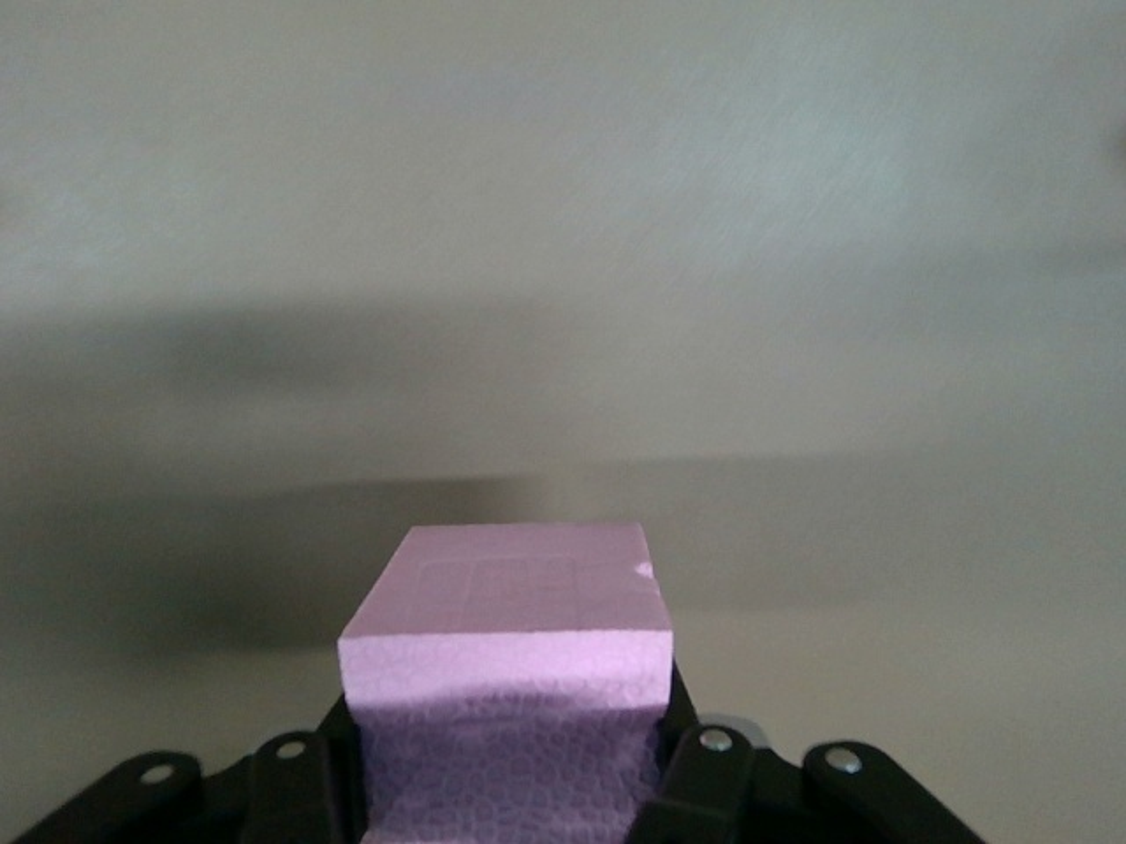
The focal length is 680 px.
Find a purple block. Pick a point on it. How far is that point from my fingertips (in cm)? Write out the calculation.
Where the fingertips would meet: pixel (522, 672), depth ≈ 16.4 cm
Purple block: pixel (505, 651), depth ≈ 12.9 cm
Forward = object depth − fingertip depth = 12.9 − 16.4 = -3.5 cm
Right of the fingertips ≈ -0.1 cm
Down from the fingertips ≈ -1.7 cm
Distance = √(forward² + right² + down²) = √((-3.5)² + (-0.1)² + (-1.7)²) = 3.9 cm
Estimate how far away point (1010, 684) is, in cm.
28.7
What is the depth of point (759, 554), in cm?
26.5
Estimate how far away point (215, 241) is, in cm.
22.8
